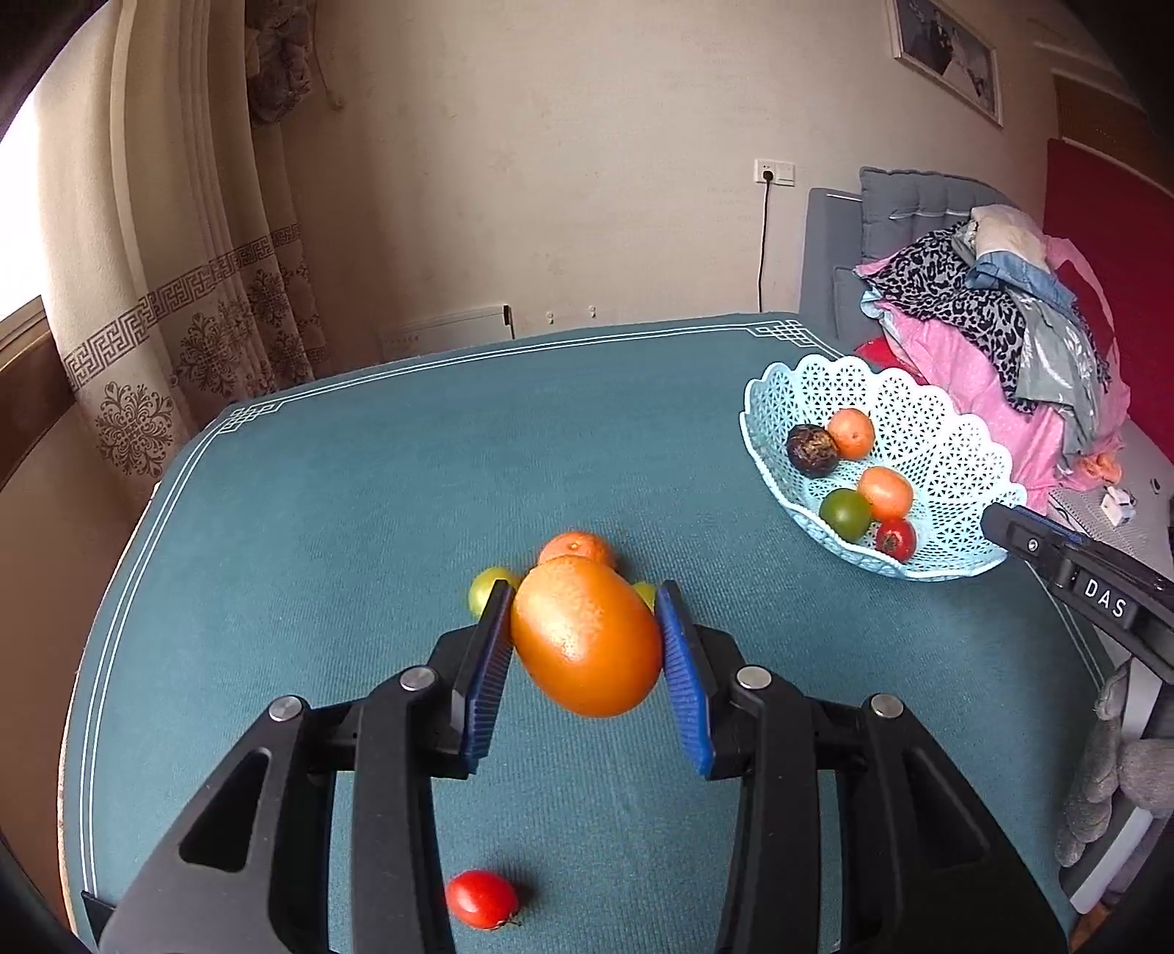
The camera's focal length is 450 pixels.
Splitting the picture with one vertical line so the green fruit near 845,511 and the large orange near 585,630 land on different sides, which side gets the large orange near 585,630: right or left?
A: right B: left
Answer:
B
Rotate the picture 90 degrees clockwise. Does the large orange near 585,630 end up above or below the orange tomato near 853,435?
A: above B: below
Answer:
A
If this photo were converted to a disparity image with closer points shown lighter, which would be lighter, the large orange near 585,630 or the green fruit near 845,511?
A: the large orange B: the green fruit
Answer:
A
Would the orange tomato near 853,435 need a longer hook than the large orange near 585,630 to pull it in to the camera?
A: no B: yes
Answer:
B
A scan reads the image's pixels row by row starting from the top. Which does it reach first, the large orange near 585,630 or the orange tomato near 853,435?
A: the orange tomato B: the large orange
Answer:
A
